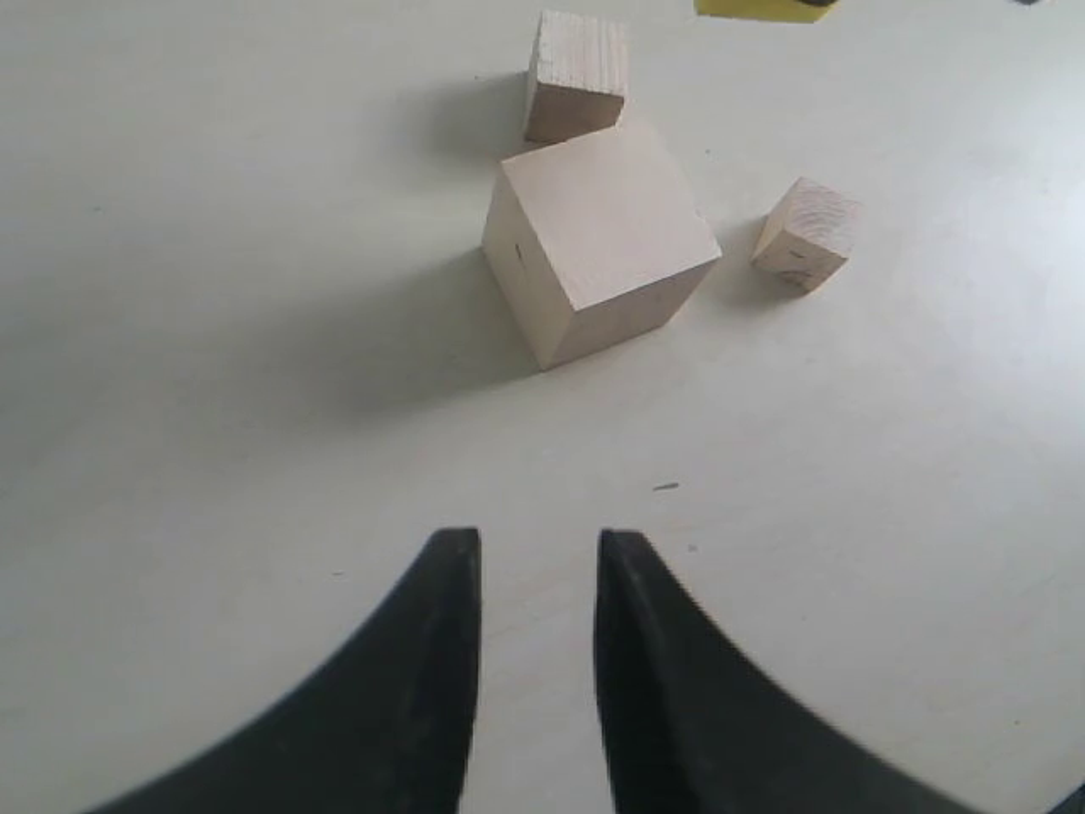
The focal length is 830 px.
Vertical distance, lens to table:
40 cm
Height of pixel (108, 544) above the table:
0 cm
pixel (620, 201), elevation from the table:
8 cm
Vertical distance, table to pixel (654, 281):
8 cm
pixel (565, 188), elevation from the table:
8 cm
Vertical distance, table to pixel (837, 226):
4 cm
